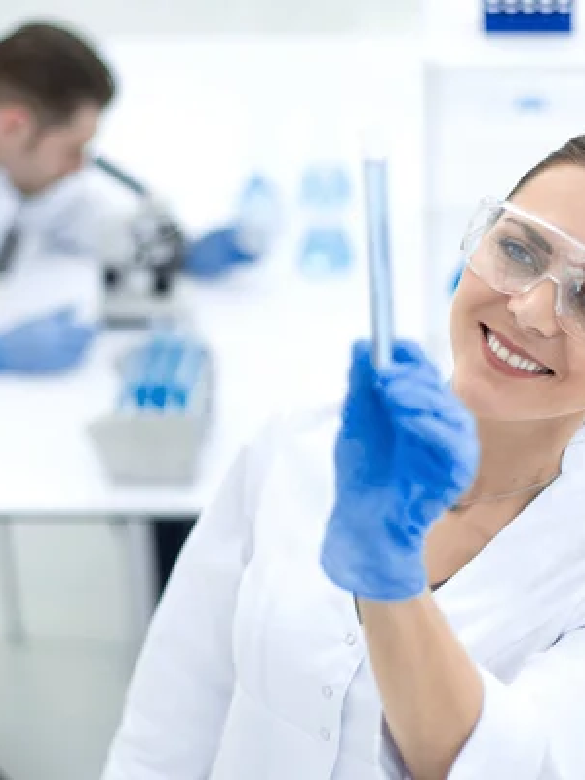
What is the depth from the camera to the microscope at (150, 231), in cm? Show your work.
Edge pixels: (103, 156), (115, 328)
Physical span across the line of sight ≈ 29.1 cm
Span in pixels = √((115 − 103)² + (328 − 156)²) = 172 px
Focal length ≈ 1600 px
Depth = focal length × physical span / span in pixels = 1600 × 29.1 / 172 = 270.7 cm
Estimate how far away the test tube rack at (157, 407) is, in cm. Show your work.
Edge pixels: (158, 333), (157, 484)
Physical span across the line of sight ≈ 21.1 cm
Span in pixels = √((158 − 157)² + (484 − 333)²) = 151 px
Depth = focal length × physical span / span in pixels = 1600 × 21.1 / 151 = 223.6 cm
